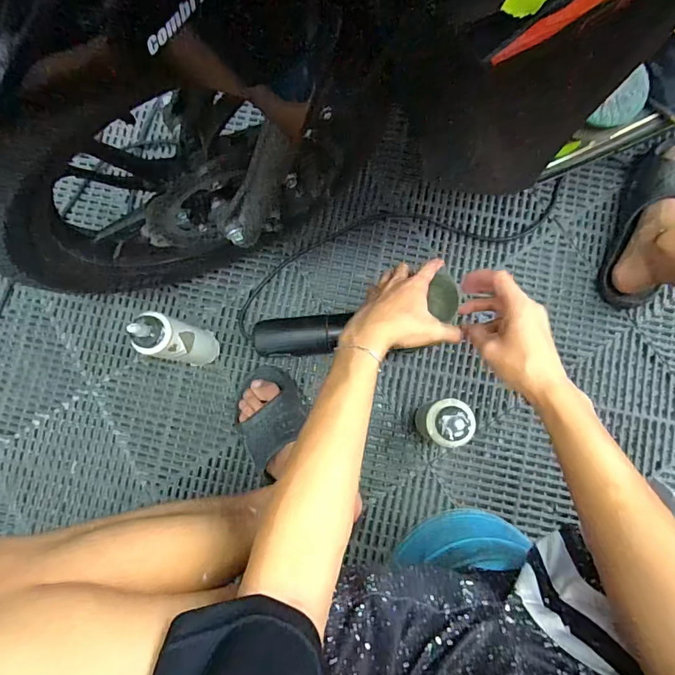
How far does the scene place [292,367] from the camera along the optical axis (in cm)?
75.9

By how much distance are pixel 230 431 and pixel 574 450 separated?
0.520 meters

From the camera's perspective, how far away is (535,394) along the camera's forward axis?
434mm

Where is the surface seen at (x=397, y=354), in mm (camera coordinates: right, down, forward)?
(98, 27, 748)

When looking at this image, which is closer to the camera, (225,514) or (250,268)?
(225,514)

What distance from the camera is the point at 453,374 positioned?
2.427 ft

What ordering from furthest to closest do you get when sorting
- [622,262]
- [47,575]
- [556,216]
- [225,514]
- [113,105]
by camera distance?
[556,216] → [622,262] → [225,514] → [113,105] → [47,575]

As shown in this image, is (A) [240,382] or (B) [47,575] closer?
(B) [47,575]

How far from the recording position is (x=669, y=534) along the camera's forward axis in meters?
0.348

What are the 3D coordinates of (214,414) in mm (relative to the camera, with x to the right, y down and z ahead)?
(-201, 126, 753)

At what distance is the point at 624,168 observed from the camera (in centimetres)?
78.4

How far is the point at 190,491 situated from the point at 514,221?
696 mm

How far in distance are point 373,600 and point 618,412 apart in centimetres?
52.0

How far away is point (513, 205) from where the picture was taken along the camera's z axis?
0.775m

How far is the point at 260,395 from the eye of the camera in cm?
70.7

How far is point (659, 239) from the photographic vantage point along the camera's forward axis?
0.644 meters

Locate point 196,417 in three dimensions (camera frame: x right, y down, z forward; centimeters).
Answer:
(-23.1, 13.1, 75.4)

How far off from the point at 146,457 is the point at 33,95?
0.555 meters

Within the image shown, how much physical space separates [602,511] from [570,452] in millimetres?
51

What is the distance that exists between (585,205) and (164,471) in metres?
0.828

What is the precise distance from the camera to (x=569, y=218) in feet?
2.517

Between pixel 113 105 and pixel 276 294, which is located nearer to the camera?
pixel 113 105

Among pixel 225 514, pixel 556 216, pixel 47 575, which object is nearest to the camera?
pixel 47 575
